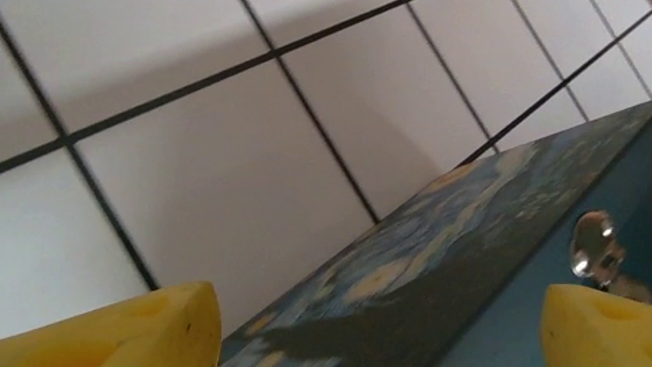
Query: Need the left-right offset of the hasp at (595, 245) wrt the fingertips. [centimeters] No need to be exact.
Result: Right 6 cm.
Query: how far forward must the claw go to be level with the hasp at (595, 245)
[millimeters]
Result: 41 mm.
